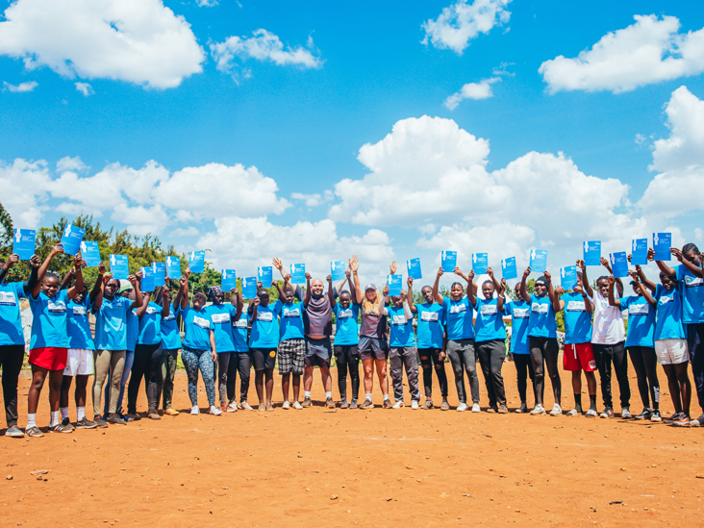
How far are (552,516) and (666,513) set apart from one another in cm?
85

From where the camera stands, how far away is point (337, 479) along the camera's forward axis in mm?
5003

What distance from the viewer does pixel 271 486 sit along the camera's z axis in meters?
4.79

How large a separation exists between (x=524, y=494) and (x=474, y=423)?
11.3ft

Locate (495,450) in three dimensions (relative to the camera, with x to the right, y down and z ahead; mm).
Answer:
(1574, 2042, 6080)

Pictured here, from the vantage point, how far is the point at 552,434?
7.05 metres

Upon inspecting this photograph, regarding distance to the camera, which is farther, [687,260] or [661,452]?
[687,260]

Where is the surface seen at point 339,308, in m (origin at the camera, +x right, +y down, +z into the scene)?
(-0.23, 0.79, 9.90)

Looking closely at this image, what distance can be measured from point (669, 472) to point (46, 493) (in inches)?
213

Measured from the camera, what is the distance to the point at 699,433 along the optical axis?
23.1 feet

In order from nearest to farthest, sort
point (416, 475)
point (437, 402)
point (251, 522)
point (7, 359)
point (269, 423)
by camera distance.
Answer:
point (251, 522)
point (416, 475)
point (7, 359)
point (269, 423)
point (437, 402)

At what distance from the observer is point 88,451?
608cm

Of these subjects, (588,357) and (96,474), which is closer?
(96,474)

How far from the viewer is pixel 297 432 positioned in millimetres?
7351

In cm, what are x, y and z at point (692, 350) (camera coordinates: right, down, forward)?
(472, 120, 764)

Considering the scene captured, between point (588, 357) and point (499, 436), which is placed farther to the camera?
point (588, 357)

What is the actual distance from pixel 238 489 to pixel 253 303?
511 cm

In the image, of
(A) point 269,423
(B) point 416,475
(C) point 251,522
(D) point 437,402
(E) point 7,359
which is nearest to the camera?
(C) point 251,522

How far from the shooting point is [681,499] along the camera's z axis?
4.34 metres

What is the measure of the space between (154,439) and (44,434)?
1.38 meters

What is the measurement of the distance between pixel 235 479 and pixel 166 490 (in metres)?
0.59

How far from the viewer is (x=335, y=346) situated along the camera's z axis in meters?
9.76

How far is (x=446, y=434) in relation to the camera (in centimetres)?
709
